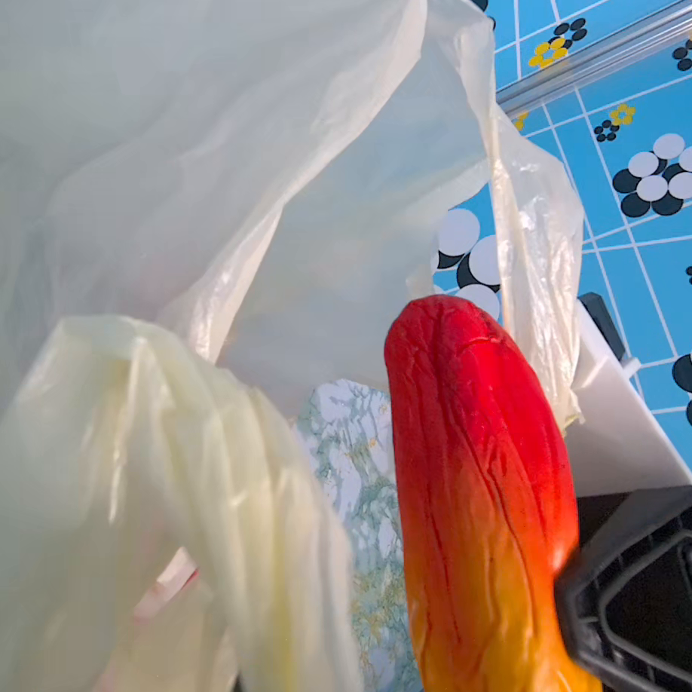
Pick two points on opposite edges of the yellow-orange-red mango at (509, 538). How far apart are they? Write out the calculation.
Actual size ≈ 4.4 cm
Opposite edges: (404, 553), (578, 529)
Apparent size = √((578 - 404)² + (553 - 529)²) = 176 px
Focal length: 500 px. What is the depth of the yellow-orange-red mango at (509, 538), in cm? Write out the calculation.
Depth = focal length × actual size / apparent size = 500 × 4.4 / 176 = 12.5 cm
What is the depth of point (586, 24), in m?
0.715
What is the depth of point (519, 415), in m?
0.136
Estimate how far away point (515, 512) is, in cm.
12.7
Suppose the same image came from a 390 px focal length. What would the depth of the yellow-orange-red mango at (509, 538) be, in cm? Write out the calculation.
Depth = focal length × actual size / apparent size = 390 × 4.4 / 176 = 9.8 cm
